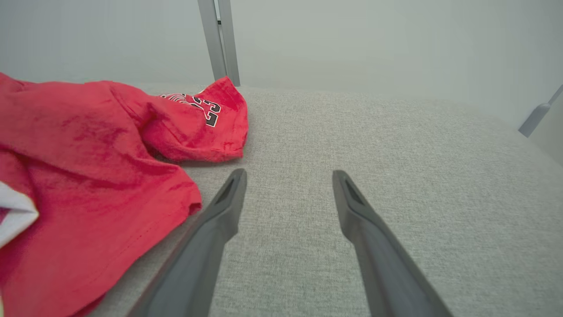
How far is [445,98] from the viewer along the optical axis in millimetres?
630

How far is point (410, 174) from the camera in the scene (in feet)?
0.662

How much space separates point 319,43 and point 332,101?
0.332 m

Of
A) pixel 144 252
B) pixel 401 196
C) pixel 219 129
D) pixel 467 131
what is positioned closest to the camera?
pixel 144 252

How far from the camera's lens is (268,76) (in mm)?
631

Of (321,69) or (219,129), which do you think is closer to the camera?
(219,129)

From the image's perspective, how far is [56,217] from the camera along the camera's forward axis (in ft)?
0.486

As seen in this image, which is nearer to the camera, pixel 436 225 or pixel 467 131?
pixel 436 225

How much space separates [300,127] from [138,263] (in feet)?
0.629

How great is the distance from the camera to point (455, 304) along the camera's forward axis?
0.412 ft

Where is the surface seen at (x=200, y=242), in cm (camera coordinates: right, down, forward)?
(-2.5, 2.6, 6.7)

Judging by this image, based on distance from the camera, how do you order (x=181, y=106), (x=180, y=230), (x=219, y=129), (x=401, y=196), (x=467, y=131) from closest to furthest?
(x=180, y=230), (x=401, y=196), (x=181, y=106), (x=219, y=129), (x=467, y=131)

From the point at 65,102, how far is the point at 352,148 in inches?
9.66

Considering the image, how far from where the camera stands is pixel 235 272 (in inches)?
5.34

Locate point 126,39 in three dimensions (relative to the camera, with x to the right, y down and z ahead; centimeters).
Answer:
(-43.3, -33.0, 59.1)

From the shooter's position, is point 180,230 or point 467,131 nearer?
point 180,230

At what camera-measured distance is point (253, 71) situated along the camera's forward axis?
626 mm

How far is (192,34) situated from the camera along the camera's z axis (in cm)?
57.2

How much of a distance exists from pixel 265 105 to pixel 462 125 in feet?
0.856

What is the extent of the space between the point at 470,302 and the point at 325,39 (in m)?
0.583

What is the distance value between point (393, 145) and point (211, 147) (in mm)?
189

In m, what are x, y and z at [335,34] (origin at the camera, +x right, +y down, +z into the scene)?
(0.138, -0.313, 0.547)

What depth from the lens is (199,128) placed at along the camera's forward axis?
206mm
